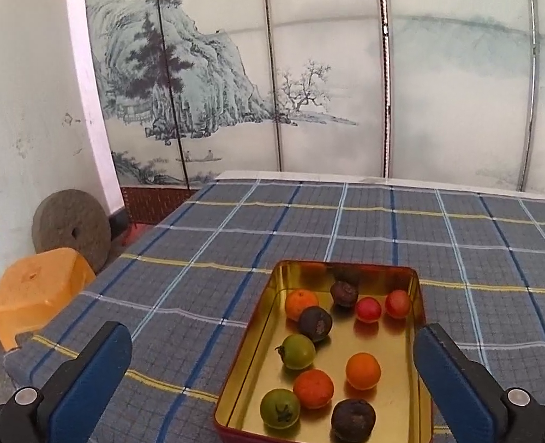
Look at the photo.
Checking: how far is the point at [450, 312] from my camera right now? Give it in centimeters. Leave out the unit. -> 36
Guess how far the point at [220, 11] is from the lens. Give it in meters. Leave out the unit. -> 1.16
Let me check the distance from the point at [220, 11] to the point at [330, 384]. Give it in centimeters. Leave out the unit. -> 136
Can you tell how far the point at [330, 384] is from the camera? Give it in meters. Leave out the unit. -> 0.28
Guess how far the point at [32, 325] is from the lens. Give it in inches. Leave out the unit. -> 27
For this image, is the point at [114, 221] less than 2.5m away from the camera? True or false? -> true
